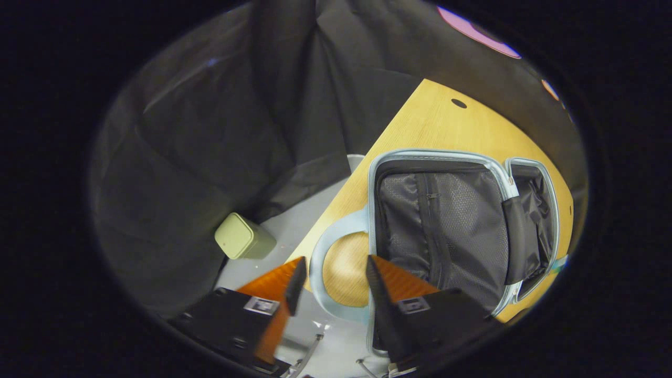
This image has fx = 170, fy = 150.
how much farther is point (441, 84) compared to point (345, 242)
Tell me briefly. -> Something like 7.7 in.
How far is point (353, 110) from where the picture was taken? Answer in a sentence. -> That's 29.5 in.
Along the viewing direction, how far away is point (268, 98)? Tell me briefly. -> Estimated at 16.8 in.
